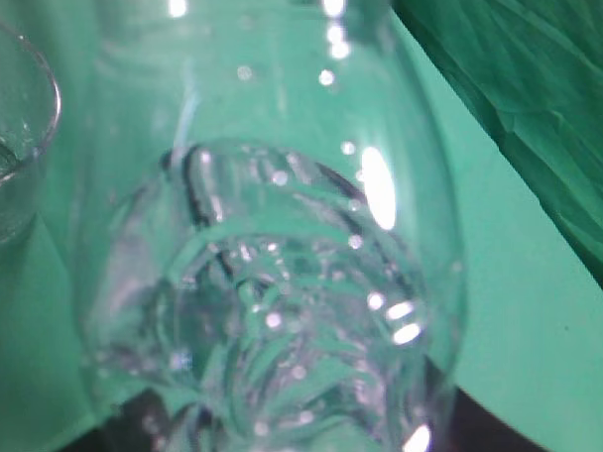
1. Between the spot at (78, 39) and the spot at (537, 256), which is nearer the lens?
the spot at (78, 39)
2. Between the spot at (415, 182) and the spot at (17, 443), which is nearer the lens?
the spot at (17, 443)
3. Between the spot at (64, 427) and the spot at (485, 284), which is nearer the lens?
the spot at (64, 427)
